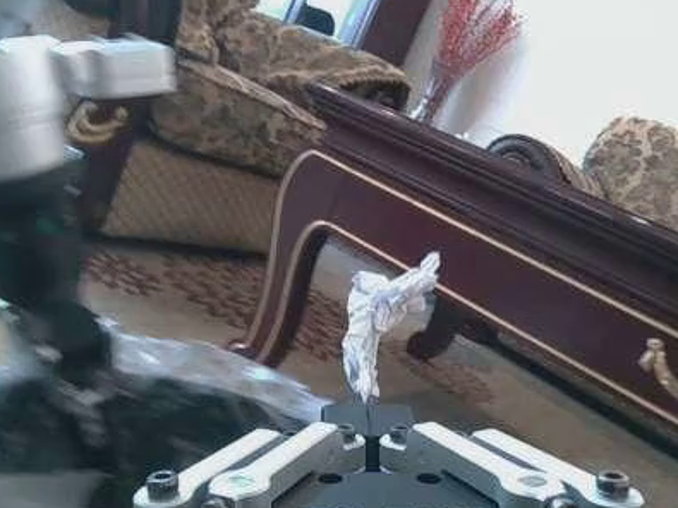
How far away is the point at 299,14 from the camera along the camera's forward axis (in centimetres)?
340.9

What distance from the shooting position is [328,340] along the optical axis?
5.129 ft

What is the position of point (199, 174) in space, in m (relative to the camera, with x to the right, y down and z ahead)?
(-0.323, -0.185, 1.557)

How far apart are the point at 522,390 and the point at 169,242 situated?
1.053 m

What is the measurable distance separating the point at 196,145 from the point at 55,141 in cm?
116.4

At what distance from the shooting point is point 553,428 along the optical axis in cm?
167.4

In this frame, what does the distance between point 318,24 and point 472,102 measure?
88.1 cm

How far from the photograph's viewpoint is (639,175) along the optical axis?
8.325 ft

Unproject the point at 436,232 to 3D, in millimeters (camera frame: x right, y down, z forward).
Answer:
(141, -31, 973)

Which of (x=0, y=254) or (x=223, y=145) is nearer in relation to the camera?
(x=0, y=254)

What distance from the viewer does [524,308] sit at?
0.902 metres

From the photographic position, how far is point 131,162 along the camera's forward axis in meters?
1.397

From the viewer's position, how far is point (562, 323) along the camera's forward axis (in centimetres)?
87.3

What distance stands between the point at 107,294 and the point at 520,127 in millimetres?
2363

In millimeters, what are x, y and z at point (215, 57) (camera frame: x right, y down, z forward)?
(-374, -595, 2033)

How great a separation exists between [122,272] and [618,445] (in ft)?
4.380

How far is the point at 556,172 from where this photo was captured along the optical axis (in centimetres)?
210.9

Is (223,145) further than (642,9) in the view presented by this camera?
No

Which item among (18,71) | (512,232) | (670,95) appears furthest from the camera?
(670,95)

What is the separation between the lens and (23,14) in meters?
0.292

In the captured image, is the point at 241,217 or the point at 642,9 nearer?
the point at 241,217

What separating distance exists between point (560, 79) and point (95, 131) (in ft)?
7.770

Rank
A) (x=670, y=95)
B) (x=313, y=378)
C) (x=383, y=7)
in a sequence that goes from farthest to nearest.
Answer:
(x=383, y=7)
(x=670, y=95)
(x=313, y=378)
